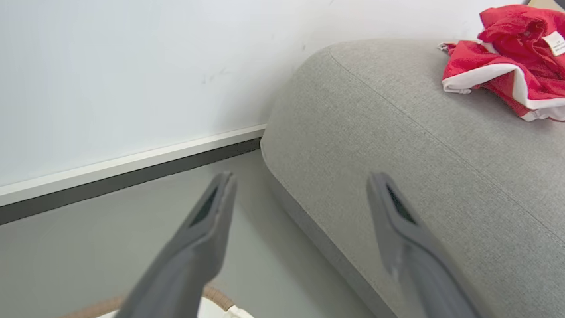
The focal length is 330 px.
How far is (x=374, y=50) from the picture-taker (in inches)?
19.14

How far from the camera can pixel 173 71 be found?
0.492 meters

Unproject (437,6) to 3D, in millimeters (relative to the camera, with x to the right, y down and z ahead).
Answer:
(425, -420, 864)

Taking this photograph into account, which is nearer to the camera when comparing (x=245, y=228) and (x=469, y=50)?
(x=469, y=50)

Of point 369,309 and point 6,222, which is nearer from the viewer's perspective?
point 6,222

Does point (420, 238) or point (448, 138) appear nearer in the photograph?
point (420, 238)

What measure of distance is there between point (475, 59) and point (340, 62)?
17.6 centimetres

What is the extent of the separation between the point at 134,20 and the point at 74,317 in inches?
13.22

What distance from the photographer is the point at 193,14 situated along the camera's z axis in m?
0.452

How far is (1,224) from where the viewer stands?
47.0 cm

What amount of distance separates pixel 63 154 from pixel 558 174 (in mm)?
640

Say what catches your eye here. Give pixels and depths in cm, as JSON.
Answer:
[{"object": "white wall", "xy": [100, 22], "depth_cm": 38.3}]

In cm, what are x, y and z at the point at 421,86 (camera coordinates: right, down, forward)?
(18.9, -9.8, 43.1)

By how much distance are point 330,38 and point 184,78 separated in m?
0.334

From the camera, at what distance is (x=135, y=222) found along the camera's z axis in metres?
0.543

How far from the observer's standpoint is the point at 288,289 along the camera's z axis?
54.3 centimetres

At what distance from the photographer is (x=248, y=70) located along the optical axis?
590 millimetres

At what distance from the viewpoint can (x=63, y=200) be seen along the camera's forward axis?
0.513m
